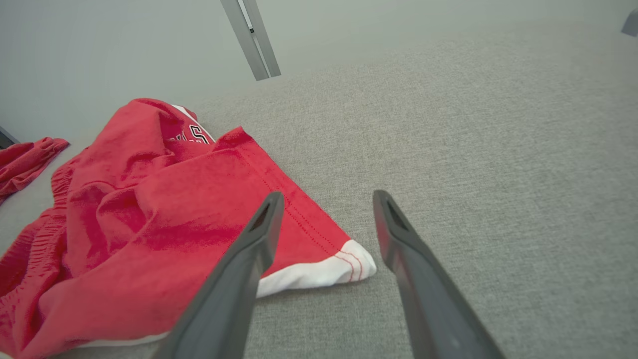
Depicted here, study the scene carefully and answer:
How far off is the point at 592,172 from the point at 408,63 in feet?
0.719

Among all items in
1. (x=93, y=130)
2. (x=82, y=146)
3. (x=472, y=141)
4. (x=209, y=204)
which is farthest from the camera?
(x=93, y=130)

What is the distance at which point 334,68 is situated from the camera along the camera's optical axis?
1.168 feet

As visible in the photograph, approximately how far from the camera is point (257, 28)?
62.0 cm

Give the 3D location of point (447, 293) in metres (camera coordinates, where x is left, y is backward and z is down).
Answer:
(-0.033, -0.064, 0.030)

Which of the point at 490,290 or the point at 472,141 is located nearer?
the point at 490,290

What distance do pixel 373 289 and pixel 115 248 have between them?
6.62 inches

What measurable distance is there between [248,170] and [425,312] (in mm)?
159

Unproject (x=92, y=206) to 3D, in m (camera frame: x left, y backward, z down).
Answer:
(0.161, -0.170, 0.019)

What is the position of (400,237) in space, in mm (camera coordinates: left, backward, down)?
(-28, -84, 20)

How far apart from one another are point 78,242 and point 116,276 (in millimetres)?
70

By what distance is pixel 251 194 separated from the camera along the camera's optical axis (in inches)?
7.00

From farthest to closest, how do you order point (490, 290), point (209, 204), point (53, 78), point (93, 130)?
point (53, 78) > point (93, 130) > point (209, 204) > point (490, 290)

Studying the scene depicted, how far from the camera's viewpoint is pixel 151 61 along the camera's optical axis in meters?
0.675

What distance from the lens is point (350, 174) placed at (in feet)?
0.624

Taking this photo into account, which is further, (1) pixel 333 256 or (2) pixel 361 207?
(2) pixel 361 207

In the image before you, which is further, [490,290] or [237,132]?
[237,132]

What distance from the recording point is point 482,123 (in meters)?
0.195

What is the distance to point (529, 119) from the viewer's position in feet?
0.613

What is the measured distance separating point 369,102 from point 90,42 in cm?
83.1

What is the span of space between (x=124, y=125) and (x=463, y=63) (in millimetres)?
341

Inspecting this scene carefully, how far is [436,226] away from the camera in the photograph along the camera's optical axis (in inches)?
5.83

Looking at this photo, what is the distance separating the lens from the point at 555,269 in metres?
0.119
